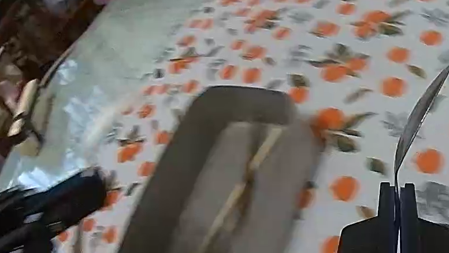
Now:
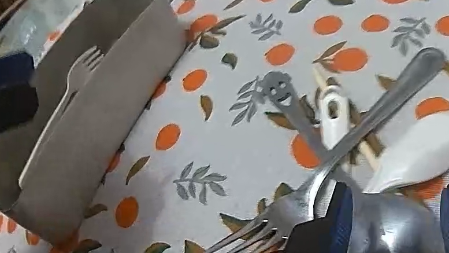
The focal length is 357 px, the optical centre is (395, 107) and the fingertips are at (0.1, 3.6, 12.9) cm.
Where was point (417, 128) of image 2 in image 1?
out of view
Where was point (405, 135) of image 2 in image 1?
out of view
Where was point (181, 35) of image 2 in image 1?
[307, 131]
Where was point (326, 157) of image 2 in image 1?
out of view
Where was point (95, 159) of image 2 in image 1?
out of view
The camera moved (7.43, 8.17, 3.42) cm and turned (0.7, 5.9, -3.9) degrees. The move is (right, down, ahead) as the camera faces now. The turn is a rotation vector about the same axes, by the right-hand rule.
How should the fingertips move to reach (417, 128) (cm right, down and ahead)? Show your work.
Same point in image 1: out of view, so can't triangulate
Depth ≈ 17.2 cm
Right of the camera = (x − centre x) × depth ÷ focal length = (417 − 395) × 17.2 ÷ 357 = 1.1 cm
Down from the camera = (y − centre y) × depth ÷ focal length = (128 − 107) × 17.2 ÷ 357 = 1.0 cm
From the fingertips = (right, down, depth) − fingertips = (1.1, 1.0, 17.2) − (0.1, 3.6, 12.9) = (1.0, -2.6, 4.3) cm
Between the fingers? no
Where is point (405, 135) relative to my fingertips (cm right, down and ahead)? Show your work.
Same point in image 1: out of view, so can't triangulate
Depth ≈ 17.0 cm
Right of the camera = (x − centre x) × depth ÷ focal length = (405 − 395) × 17.0 ÷ 357 = 0.5 cm
Down from the camera = (y − centre y) × depth ÷ focal length = (135 − 107) × 17.0 ÷ 357 = 1.3 cm
From the fingertips = (right, down, depth) − fingertips = (0.5, 1.3, 17.0) − (0.1, 3.6, 12.9) = (0.4, -2.3, 4.1) cm
Between the fingers? no
